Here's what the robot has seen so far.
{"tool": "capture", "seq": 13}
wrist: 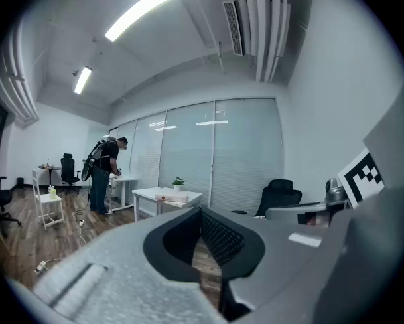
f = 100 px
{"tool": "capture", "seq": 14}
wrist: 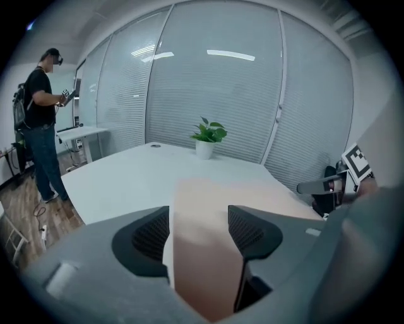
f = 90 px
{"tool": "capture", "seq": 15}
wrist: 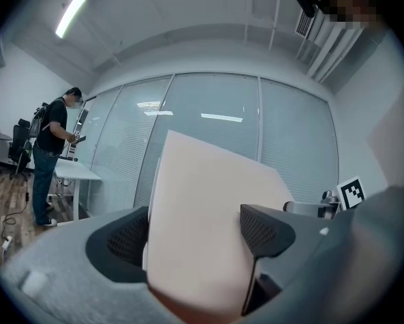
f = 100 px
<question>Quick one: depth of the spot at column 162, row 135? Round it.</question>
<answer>roughly 1.0 metres</answer>
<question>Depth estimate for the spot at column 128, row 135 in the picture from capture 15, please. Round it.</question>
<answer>roughly 1.1 metres</answer>
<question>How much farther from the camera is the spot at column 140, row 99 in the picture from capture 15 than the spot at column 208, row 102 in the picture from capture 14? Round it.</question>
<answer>0.5 metres</answer>
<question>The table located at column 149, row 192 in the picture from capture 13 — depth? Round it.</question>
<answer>roughly 1.2 metres</answer>
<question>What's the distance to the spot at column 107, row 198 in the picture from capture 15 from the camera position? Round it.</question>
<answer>roughly 1.0 metres</answer>
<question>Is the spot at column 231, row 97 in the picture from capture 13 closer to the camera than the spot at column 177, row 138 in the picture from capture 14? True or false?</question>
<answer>false</answer>
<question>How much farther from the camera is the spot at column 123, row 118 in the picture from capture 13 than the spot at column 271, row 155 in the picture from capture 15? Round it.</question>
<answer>1.9 metres</answer>
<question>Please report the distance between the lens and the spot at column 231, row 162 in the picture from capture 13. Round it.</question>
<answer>roughly 1.5 metres</answer>
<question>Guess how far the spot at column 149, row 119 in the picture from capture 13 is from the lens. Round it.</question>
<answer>roughly 2.3 metres</answer>
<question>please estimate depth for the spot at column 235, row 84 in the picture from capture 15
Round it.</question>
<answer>roughly 1.0 metres</answer>
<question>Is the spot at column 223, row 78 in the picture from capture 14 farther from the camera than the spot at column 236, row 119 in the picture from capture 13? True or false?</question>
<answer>false</answer>
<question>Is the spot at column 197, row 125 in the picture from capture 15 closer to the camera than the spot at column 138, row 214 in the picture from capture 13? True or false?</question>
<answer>true</answer>
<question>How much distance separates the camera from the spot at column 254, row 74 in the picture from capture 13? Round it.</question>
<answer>roughly 1.5 metres</answer>
